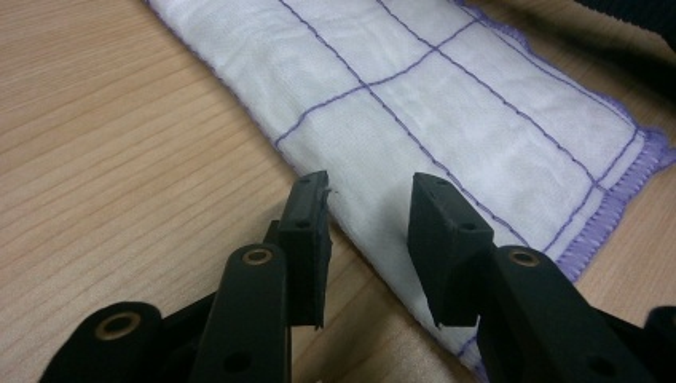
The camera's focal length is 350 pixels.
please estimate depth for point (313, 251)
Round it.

7 cm

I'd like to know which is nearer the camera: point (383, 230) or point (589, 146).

Point (383, 230)

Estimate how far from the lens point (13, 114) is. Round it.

12 cm

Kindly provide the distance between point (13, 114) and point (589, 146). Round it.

21 cm

